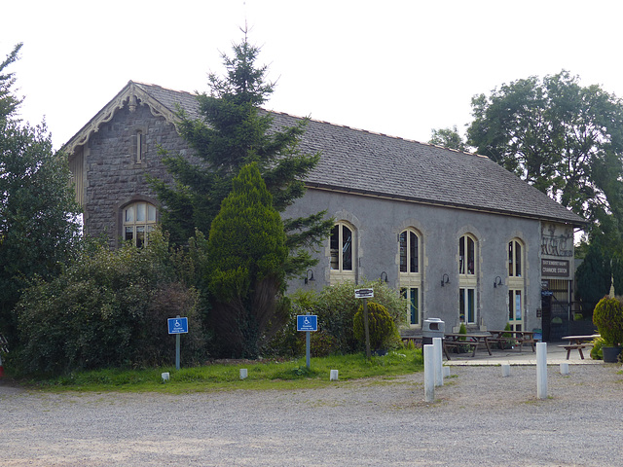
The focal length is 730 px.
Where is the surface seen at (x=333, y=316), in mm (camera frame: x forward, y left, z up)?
(17656, -531, -2018)

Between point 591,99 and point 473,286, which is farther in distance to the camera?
point 591,99

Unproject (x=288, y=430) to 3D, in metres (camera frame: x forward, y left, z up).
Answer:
(8.88, 0.28, -2.40)

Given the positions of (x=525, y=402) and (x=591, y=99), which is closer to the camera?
(x=525, y=402)

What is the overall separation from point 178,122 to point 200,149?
189 centimetres

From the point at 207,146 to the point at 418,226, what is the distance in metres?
9.52

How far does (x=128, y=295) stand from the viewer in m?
14.8

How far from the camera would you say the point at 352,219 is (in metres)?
22.9

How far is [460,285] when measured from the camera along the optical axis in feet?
88.3

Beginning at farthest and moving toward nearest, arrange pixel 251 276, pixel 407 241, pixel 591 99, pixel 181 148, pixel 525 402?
pixel 591 99 > pixel 407 241 > pixel 181 148 > pixel 251 276 > pixel 525 402

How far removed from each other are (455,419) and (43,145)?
41.0 feet

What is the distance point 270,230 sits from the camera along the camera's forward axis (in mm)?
16781

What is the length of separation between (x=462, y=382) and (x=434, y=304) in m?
12.6

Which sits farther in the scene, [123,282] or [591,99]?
[591,99]

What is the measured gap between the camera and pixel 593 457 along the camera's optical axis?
22.3ft

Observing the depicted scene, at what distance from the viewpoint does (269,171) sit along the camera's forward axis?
18141 millimetres

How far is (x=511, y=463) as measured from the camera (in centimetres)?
664

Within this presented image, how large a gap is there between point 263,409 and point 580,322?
24484 millimetres

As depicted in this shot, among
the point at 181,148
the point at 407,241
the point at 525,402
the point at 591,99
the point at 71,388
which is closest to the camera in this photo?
the point at 525,402

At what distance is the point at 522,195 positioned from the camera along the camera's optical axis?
3119cm

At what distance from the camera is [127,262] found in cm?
1555

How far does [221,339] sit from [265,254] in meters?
2.28

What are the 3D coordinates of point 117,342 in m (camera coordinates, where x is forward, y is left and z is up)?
(14.90, 3.97, -2.24)
